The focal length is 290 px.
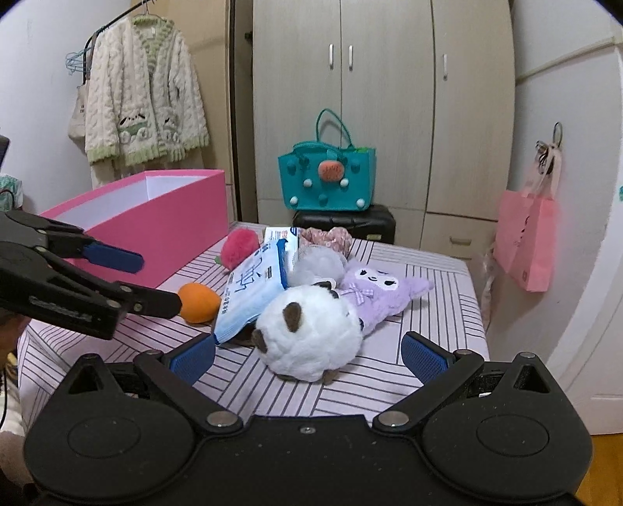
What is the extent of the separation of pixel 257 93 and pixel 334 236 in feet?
2.953

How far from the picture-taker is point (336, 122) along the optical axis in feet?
3.135

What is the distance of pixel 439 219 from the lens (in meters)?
1.050

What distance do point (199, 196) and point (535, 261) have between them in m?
0.780

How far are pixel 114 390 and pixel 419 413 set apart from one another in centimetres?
8.3

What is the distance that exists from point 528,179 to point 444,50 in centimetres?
54.4

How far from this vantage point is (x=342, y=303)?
193 mm

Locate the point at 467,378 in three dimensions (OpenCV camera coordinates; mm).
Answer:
(49, 33, 75)

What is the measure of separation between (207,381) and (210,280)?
0.157 meters

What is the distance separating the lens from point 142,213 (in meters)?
0.281

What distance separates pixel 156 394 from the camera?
72mm

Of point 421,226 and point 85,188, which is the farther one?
point 85,188

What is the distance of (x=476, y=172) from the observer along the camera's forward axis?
3.037 ft

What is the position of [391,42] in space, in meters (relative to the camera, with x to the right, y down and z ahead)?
(0.301, -0.812, 0.765)

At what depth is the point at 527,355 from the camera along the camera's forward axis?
0.265 feet

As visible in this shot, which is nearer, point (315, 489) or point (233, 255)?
point (315, 489)

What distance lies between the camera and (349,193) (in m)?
0.898

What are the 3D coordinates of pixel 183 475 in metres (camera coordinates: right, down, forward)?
(-0.024, 0.039, 0.042)

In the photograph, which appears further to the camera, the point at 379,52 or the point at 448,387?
the point at 379,52

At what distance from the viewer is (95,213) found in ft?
1.258

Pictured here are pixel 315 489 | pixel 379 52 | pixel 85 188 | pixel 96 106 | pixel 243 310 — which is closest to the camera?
pixel 315 489

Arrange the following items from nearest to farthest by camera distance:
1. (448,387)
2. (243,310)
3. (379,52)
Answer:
(448,387), (243,310), (379,52)

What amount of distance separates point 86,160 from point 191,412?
169.7 cm
